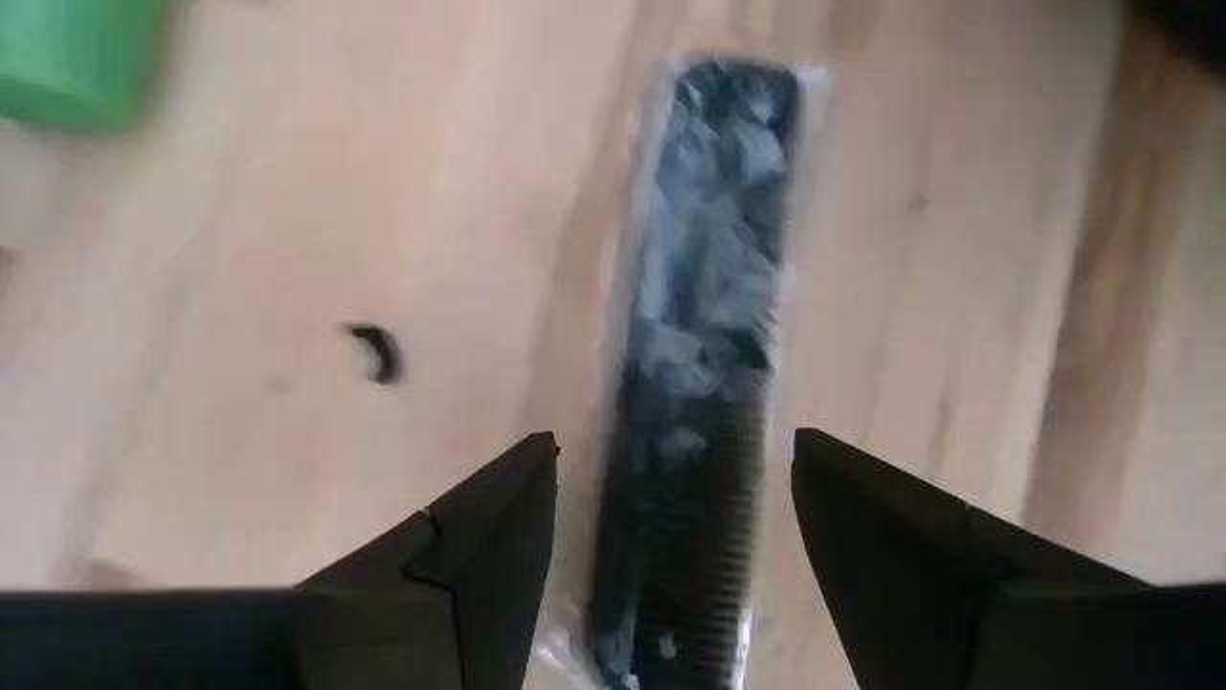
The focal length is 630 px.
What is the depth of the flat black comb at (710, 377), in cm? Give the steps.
Actual size ~ 2.8 cm
Edge pixels: (620, 368), (769, 383)
Size in pixels = sqrt((769 - 620)**2 + (383 - 368)**2) = 150 px
Depth = focal length * actual size / size in pixels = 630 * 2.8 / 150 = 11.8 cm
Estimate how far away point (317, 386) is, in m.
0.128
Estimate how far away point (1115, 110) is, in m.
0.122
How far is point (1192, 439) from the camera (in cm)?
11.1
